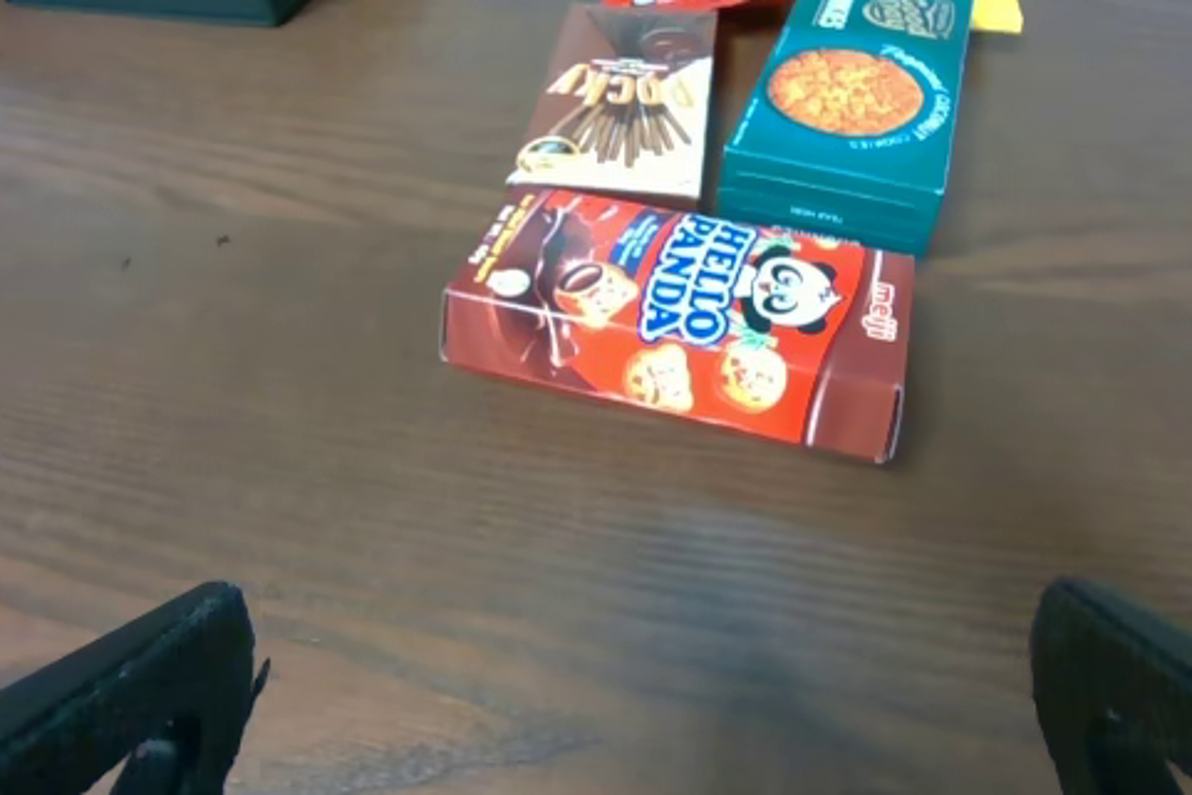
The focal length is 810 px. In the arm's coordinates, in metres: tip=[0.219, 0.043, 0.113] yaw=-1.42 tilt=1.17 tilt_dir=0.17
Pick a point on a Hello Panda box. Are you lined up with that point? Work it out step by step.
Hello Panda box: at (685, 328)
Where the gripper would land, going straight down: below the image
Error right in the image ≈ 0.013 m
Error up in the image ≈ 0.130 m
Image right, in the arm's axes = (cos(yaw), sin(yaw)) = (cos(-1.42), sin(-1.42)) = (0.150, -0.989)
Image up, in the arm's axes = (-sin(yaw), cos(yaw)) = (0.989, 0.150)
Move = error right × image right + error up × image up = 0.013 × (0.150, -0.989) + 0.130 × (0.989, 0.150) = (0.131, 0.007) m
New position = tip + move = (0.219, 0.043) + (0.131, 0.007) = (0.350, 0.050) m
Length of the move = √(0.131² + 0.007²) = 0.131 m
Lined up (within 0.02 m)? 0.131 ≥ 0.02, so no
